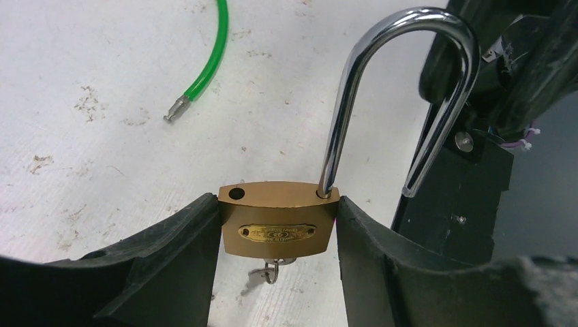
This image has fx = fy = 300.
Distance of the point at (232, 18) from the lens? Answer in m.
around 0.355m
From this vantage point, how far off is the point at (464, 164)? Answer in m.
around 0.393m
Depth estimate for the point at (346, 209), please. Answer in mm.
around 118mm
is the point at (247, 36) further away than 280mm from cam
yes
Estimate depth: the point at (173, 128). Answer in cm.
around 30.7cm
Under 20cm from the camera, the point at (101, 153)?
no
